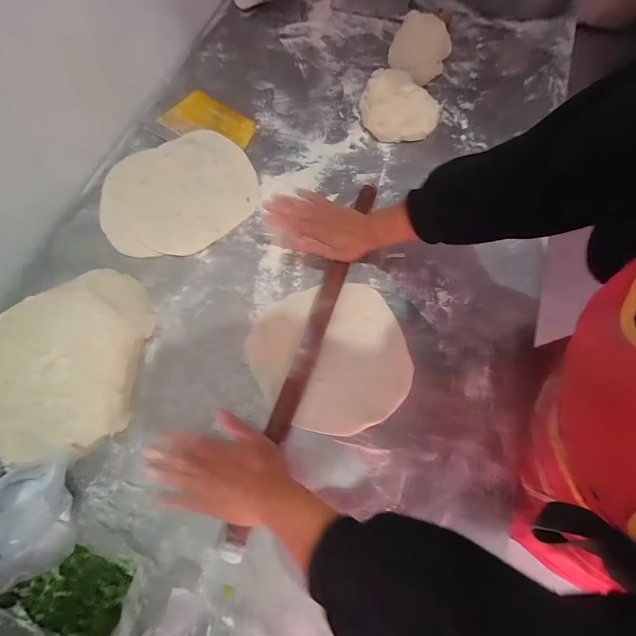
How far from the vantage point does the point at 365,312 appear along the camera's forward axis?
0.483 m

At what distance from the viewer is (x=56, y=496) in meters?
0.379

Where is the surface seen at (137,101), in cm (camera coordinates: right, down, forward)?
(-42.7, -51.1, 75.5)

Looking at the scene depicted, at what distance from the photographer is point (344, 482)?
1.335ft

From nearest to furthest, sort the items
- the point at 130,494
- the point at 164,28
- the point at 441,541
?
the point at 441,541 < the point at 130,494 < the point at 164,28

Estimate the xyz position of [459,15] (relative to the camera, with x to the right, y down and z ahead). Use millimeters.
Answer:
(333, -709, 750)

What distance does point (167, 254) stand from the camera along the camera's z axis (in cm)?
51.4

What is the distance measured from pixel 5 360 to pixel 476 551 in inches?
21.83

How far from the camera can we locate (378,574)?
0.811ft

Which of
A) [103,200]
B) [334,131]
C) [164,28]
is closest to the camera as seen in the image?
[103,200]

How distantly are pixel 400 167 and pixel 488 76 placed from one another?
333mm

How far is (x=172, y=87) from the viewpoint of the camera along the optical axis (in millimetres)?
663

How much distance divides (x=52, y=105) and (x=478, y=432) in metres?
1.068

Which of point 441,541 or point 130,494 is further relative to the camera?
point 130,494

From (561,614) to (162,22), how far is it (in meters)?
1.303

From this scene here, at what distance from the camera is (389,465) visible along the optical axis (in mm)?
413

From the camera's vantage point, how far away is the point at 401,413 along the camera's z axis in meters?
0.434

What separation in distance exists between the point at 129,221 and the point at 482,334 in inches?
23.22

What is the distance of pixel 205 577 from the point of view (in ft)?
1.214

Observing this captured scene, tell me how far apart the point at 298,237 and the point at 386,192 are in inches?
8.44

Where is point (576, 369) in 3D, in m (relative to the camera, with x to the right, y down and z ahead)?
(0.226, 0.045, 0.280)

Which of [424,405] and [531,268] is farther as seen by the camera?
[531,268]

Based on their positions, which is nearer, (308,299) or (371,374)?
(371,374)
